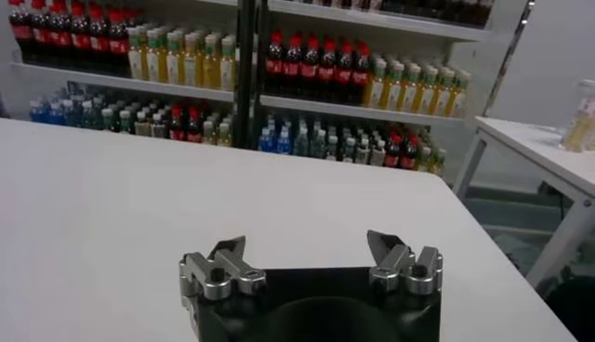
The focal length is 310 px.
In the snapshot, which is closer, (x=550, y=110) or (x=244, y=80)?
(x=244, y=80)

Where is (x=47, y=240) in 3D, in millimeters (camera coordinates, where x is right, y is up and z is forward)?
(-290, -75, 350)

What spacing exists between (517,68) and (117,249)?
2.079m

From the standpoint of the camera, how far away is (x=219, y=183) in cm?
50.5

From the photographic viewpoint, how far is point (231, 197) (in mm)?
477

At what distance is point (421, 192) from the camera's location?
0.574 meters

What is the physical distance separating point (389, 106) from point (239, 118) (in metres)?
0.631

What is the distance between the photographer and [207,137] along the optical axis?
4.464 feet

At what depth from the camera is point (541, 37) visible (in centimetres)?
163.9

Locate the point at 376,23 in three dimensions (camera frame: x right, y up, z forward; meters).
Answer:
(0.292, 0.580, 1.177)

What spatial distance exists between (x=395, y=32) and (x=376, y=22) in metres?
0.365

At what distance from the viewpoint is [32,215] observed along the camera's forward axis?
0.383 metres

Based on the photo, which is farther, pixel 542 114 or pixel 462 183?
pixel 542 114

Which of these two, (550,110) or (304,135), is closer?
(304,135)

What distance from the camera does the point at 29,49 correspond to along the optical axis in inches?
47.84

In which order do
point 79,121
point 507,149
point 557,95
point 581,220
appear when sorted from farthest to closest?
point 557,95 > point 79,121 > point 507,149 > point 581,220

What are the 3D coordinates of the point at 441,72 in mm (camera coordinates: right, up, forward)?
(581, 422, 1270)

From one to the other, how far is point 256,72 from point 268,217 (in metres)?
0.853

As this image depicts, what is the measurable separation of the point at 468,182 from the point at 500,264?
937mm

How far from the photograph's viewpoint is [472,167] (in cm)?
122.3

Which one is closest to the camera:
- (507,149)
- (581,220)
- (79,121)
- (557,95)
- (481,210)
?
(581,220)

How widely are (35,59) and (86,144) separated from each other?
3.410ft

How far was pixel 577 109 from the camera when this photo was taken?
3.064 feet
